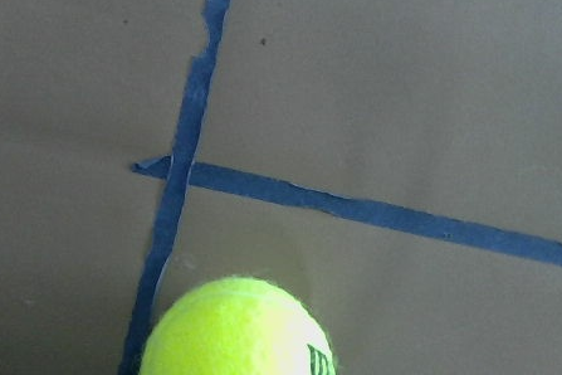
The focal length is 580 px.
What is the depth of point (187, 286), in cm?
23.5
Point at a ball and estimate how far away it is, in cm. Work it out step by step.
Location: (236, 349)
Opposite edges: (146, 346), (328, 346)
Size in pixels = 328 - 146 = 182 px
True size ~ 6.1 cm
Depth = focal length * true size / size in pixels = 580 * 6.1 / 182 = 19.4 cm
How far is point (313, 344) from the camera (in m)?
0.189
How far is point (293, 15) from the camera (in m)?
0.234
